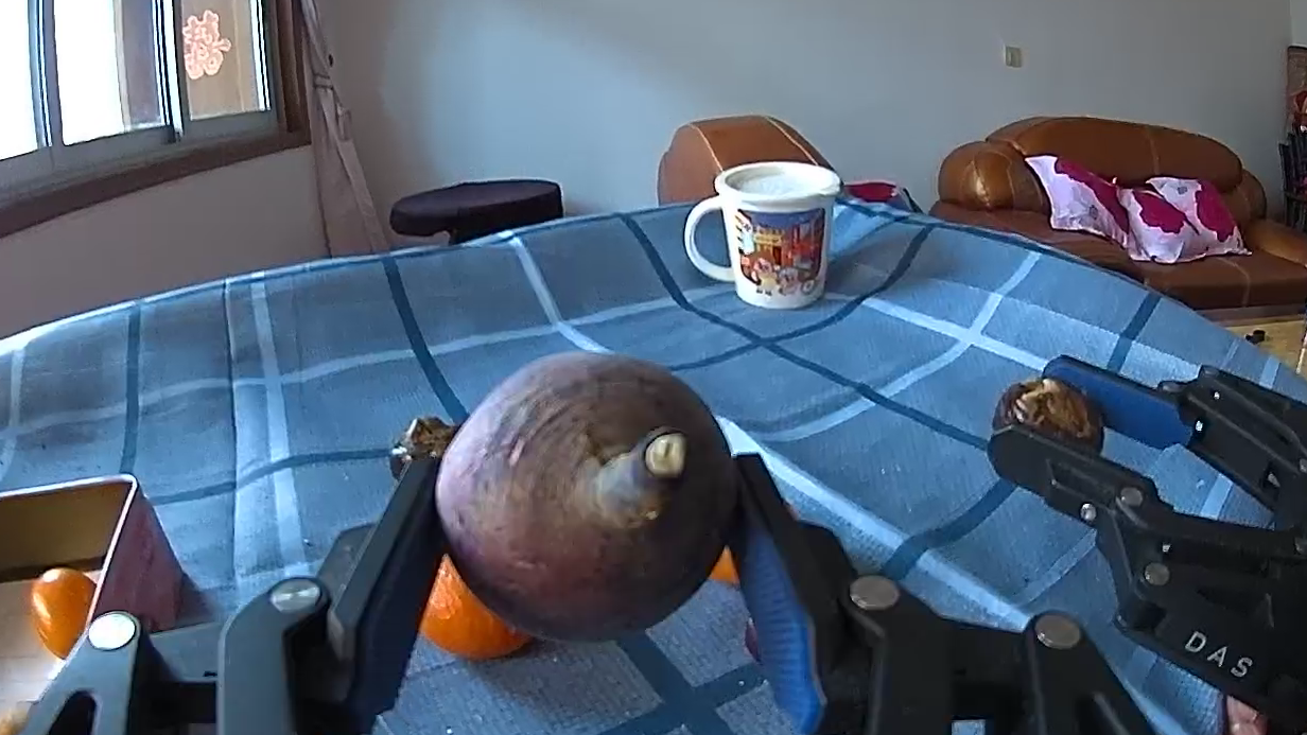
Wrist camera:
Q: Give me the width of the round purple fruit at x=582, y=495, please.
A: 4.8 cm.
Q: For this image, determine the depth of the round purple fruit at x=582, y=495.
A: 8.8 cm.
